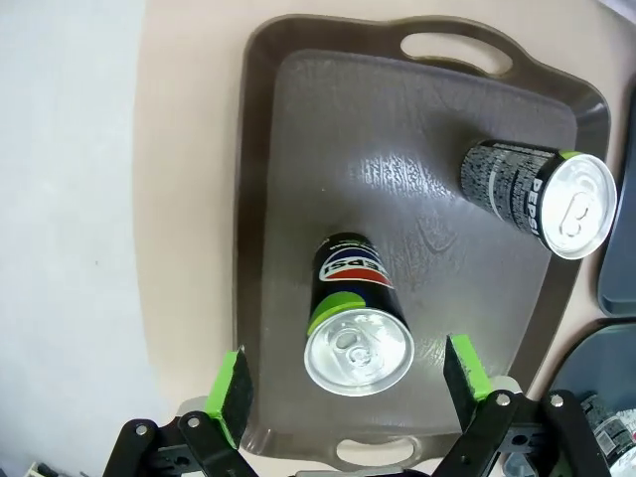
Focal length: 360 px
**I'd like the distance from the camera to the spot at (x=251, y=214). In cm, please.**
25.2 cm or so.

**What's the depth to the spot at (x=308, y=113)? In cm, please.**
24.0 cm.

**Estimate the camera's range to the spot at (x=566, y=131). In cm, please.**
Close to 23.8 cm.

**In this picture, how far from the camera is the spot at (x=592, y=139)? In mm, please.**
Roughly 232 mm from the viewpoint.

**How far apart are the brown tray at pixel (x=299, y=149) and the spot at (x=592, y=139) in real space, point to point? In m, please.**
I'd say 0.246 m.

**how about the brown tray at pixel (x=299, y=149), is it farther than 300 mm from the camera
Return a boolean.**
false

